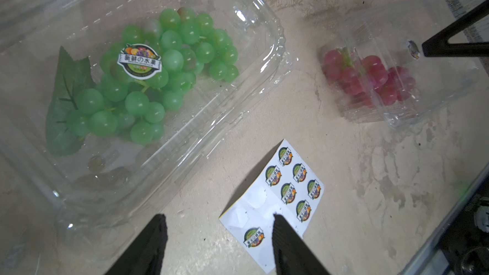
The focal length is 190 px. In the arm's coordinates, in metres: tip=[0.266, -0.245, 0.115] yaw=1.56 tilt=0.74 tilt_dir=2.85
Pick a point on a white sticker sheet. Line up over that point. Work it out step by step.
White sticker sheet: at (282, 202)
Spot straight below the gripper: (197, 196)
Error right in the image: about 0.093 m
Error up in the image: about -0.008 m
Image right, in the arm's axes = (cos(yaw), sin(yaw)) = (cos(1.56), sin(1.56)) = (0.011, 1.000)
Image up, in the arm's axes = (-sin(yaw), cos(yaw)) = (-1.000, 0.011)
Move = error right * image right + error up * image up = 0.093 * (0.011, 1.000) + (-0.008) * (-1.000, 0.011) = (0.009, 0.093) m
Goal = tip + move = (0.266, -0.245) + (0.009, 0.093) = (0.275, -0.152) m
Length of the move = sqrt(0.009^2 + 0.093^2) = 0.093 m
Already lined up (within 0.02 m)? 0.093 >= 0.02, so no
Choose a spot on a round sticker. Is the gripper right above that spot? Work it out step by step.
Round sticker: at (139, 60)
Spot straight below the gripper: (197, 196)
Error right in the image: about -0.049 m
Error up in the image: about 0.086 m
Image right, in the arm's axes = (cos(yaw), sin(yaw)) = (cos(1.56), sin(1.56)) = (0.011, 1.000)
Image up, in the arm's axes = (-sin(yaw), cos(yaw)) = (-1.000, 0.011)
Move = error right * image right + error up * image up = -0.049 * (0.011, 1.000) + 0.086 * (-1.000, 0.011) = (-0.087, -0.048) m
Goal = tip + move = (0.266, -0.245) + (-0.087, -0.048) = (0.179, -0.293) m
Length of the move = sqrt((-0.087)^2 + (-0.048)^2) = 0.099 m
Lined up (within 0.02 m)? 0.099 >= 0.02, so no
